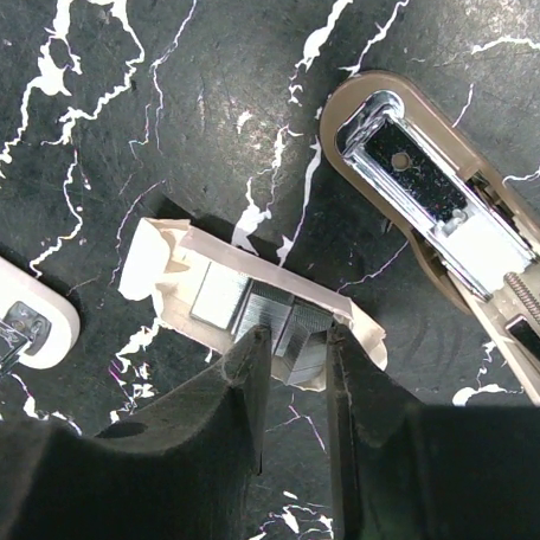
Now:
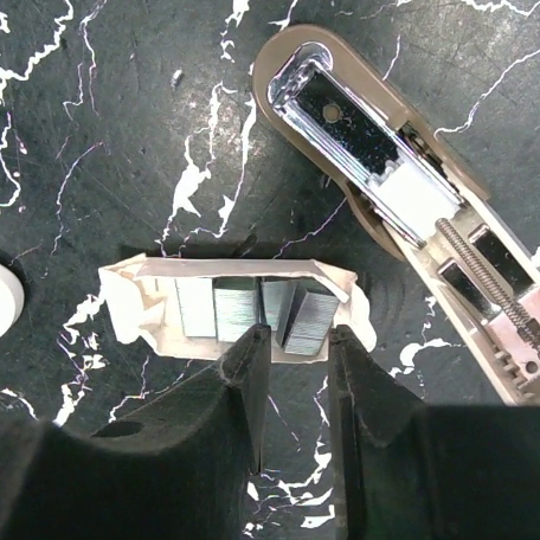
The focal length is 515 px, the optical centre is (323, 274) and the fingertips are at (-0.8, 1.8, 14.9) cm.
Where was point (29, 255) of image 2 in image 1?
[86, 286]
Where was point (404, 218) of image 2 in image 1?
[471, 270]
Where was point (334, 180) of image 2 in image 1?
[397, 226]
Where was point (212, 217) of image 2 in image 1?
[270, 256]
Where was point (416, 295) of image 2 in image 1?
[473, 341]
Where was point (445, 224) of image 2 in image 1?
[514, 278]
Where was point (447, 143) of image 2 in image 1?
[515, 192]
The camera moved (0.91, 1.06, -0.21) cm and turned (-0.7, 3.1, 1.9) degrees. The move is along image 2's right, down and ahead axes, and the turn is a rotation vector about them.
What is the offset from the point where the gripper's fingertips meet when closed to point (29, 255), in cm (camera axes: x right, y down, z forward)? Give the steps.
Same point in image 1: (86, 286)
Lens distortion: small
Without the rotation = (86, 286) rotated by (0.7, -3.1, -1.9) degrees = (52, 288)
Disparity in y = 288 - 255 = 33 px
Pixels from centre = 288 - 274 = 14 px
Depth = (focal length * move down - pixels from centre * move ahead) / disparity = (515 * 1.06 - 14 * (-0.21)) / 33 = (545.9 - (-2.94)) / 33 = 548.84 / 33 = 16.6 cm
Right of the camera = (x - centre x) * depth / focal length = (29 - 323) * 16.6 / 515 = -9.5 cm
Down from the camera = (y - centre y) * depth / focal length = (255 - 274) * 16.6 / 515 = -0.6 cm
From the fingertips = (right, down, depth) - fingertips = (-9.5, -0.6, 16.6) - (-0.8, 1.8, 14.9) = (-8.7, -2.4, 1.7) cm
Between the fingers? no
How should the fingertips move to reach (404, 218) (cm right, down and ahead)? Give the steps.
Same point in image 1: (471, 270)
Lens distortion: small
Without the rotation = (471, 270) rotated by (0.7, -3.1, -1.9) degrees = (441, 259)
Disparity in y = 259 - 218 = 41 px
Pixels from centre = 259 - 274 = -15 px
Depth = (focal length * move down - pixels from centre * move ahead) / disparity = (515 * 1.06 - (-15) * (-0.21)) / 41 = (545.9 - 3.15) / 41 = 542.75 / 41 = 13.2 cm
Right of the camera = (x - centre x) * depth / focal length = (404 - 323) * 13.2 / 515 = 2.1 cm
Down from the camera = (y - centre y) * depth / focal length = (218 - 274) * 13.2 / 515 = -1.4 cm
From the fingertips = (right, down, depth) - fingertips = (2.1, -1.4, 13.2) - (-0.8, 1.8, 14.9) = (2.9, -3.2, -1.7) cm
Between the fingers? no
